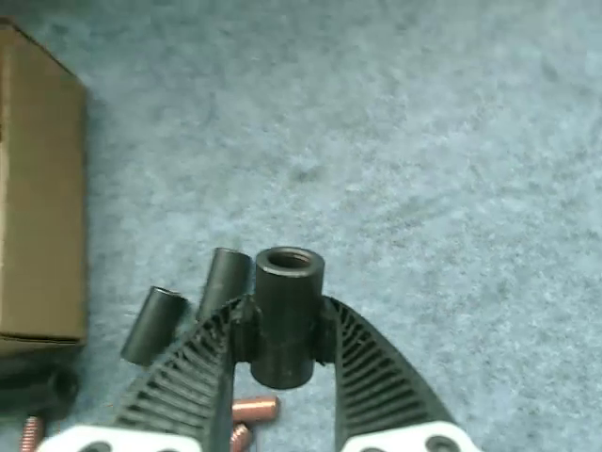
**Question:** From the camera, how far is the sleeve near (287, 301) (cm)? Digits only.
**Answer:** 10.5

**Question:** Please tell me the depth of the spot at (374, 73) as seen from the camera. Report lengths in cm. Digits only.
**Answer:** 22.1

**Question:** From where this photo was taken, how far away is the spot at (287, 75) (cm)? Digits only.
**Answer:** 23.0

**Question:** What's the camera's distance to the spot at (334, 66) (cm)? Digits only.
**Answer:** 22.7

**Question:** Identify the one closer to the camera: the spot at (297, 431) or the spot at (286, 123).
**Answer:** spot at (297, 431)

